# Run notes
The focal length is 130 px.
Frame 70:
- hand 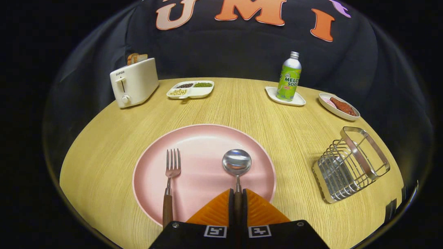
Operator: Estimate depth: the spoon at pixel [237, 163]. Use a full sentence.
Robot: Relative to the camera, the spoon at pixel [237, 163] sits at a depth of 6.9 in.
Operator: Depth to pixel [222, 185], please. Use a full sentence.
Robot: The camera sees pixel [222, 185] at a depth of 6.5 in.
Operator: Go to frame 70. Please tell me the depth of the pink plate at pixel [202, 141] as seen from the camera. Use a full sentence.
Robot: The pink plate at pixel [202, 141] is at a depth of 9.3 in.
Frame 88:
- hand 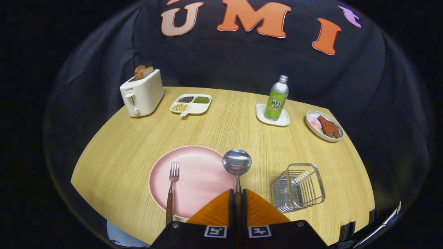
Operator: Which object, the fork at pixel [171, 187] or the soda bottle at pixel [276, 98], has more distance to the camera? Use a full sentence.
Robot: Of the fork at pixel [171, 187] and the soda bottle at pixel [276, 98], the camera is farther from the soda bottle.
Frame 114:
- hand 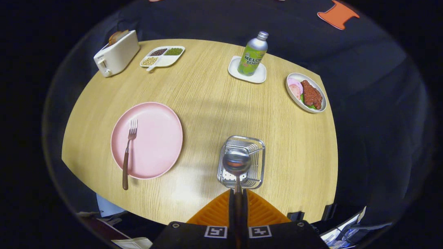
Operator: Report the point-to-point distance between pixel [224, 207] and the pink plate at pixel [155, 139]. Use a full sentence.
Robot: Between pixel [224, 207] and the pink plate at pixel [155, 139], the distance is 10.6 in.
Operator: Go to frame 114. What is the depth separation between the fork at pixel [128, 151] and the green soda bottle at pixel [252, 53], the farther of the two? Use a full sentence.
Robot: The depth of the green soda bottle at pixel [252, 53] exceeds that of the fork at pixel [128, 151] by 2.5 in.
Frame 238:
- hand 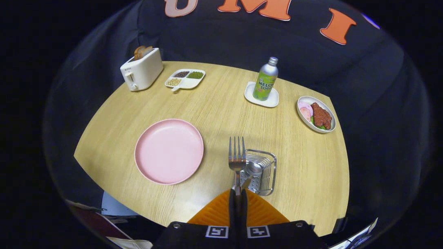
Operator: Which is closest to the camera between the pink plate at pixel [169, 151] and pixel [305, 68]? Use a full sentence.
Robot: Of the pink plate at pixel [169, 151] and pixel [305, 68], the camera is closer to the pink plate at pixel [169, 151].
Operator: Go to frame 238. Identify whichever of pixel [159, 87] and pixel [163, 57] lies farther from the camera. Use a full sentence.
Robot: Measured from the camera, the farther of pixel [159, 87] and pixel [163, 57] is pixel [163, 57].
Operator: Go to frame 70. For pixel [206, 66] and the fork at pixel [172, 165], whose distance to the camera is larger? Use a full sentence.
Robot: Between pixel [206, 66] and the fork at pixel [172, 165], the one lying at greater depth is pixel [206, 66].
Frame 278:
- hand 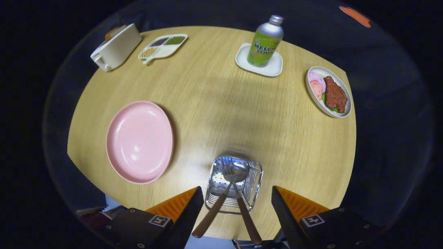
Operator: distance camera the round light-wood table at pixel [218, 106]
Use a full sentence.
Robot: The depth of the round light-wood table at pixel [218, 106] is 12.2 in.
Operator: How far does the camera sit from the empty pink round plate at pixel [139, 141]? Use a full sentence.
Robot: The empty pink round plate at pixel [139, 141] is at a depth of 10.8 in.
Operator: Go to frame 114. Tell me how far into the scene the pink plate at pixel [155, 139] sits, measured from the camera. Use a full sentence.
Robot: Measured from the camera, the pink plate at pixel [155, 139] is 11.9 in away.
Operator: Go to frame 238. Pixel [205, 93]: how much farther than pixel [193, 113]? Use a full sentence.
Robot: The front-to-back separation from pixel [193, 113] back to pixel [205, 93] is 2.6 in.
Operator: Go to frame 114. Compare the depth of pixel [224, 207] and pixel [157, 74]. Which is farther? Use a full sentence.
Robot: Of pixel [224, 207] and pixel [157, 74], the one farther from the camera is pixel [157, 74].
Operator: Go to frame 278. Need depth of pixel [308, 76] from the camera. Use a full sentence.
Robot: From where the picture was taken, pixel [308, 76] is about 12.0 in away.
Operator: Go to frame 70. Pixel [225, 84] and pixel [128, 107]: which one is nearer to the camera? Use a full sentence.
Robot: From the camera's viewpoint, the closer of pixel [225, 84] and pixel [128, 107] is pixel [128, 107].
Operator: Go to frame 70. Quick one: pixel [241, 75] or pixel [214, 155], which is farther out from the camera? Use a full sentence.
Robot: Looking at pixel [214, 155] and pixel [241, 75], the one further back is pixel [241, 75].
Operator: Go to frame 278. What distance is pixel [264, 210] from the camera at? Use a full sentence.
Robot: From the look of it, pixel [264, 210] is 9.5 in from the camera.
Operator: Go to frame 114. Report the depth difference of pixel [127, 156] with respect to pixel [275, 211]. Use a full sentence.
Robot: The offset in depth of pixel [127, 156] relative to pixel [275, 211] is 6.7 in.
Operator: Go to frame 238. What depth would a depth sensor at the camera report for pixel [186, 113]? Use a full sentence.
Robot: Pixel [186, 113] is at a depth of 17.0 in.
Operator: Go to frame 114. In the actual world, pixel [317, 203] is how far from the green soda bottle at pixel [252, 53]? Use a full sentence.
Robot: Pixel [317, 203] and the green soda bottle at pixel [252, 53] sit about 22.1 in from each other.
